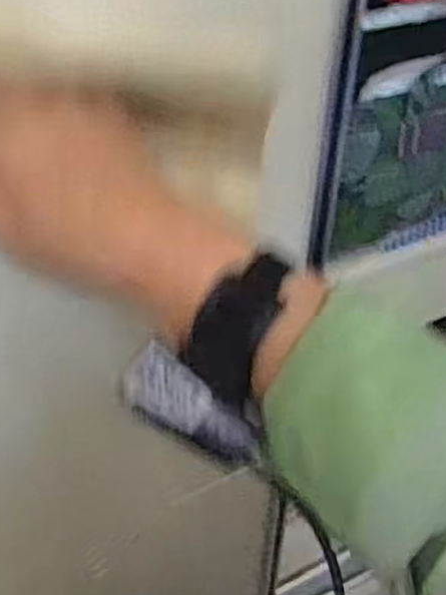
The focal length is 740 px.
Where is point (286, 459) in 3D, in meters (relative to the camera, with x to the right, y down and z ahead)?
(0.030, 0.076, 0.358)

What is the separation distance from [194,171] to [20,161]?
10.8 cm

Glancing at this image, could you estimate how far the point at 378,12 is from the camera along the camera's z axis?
26.98 inches

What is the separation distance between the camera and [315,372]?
34.1 cm

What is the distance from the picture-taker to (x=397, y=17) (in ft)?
2.214

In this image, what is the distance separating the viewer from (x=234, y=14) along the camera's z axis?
410 millimetres

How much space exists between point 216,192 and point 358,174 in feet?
0.940

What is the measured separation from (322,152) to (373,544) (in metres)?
0.278

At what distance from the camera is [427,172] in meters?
0.728

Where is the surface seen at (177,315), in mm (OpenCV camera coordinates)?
(-23, 8, 373)

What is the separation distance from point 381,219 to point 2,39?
19.61 inches

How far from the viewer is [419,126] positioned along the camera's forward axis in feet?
2.223

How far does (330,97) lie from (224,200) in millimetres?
115

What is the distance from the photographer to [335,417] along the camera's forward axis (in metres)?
0.336

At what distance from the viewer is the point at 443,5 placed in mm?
695

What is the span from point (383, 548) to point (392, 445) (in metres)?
0.045

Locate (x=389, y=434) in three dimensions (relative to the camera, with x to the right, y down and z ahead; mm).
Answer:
(73, 60, 333)

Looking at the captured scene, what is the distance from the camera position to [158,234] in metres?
0.378
